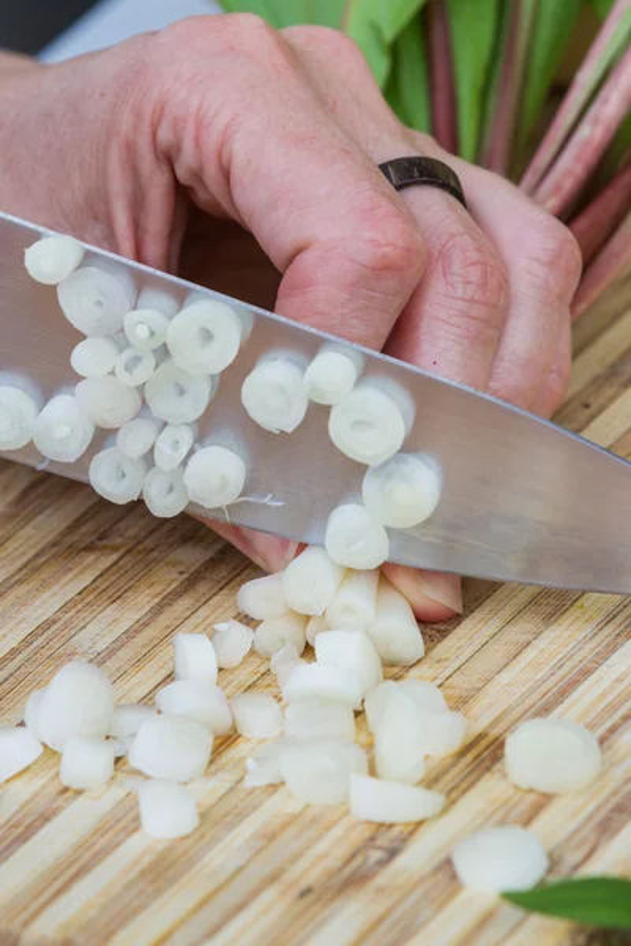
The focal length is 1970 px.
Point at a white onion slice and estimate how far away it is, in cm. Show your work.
Pixel: (552, 756)
Opposite edges: (505, 752), (601, 760)
Size in pixels = √((601 - 505)² + (760 - 752)²) = 96 px
Real size ≈ 1.5 cm
Distance from the camera = focal length · real size / size in pixels = 1970 · 1.5 / 96 = 30.8 cm
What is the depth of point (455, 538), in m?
0.342
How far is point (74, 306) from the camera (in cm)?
33.1
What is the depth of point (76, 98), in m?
0.376
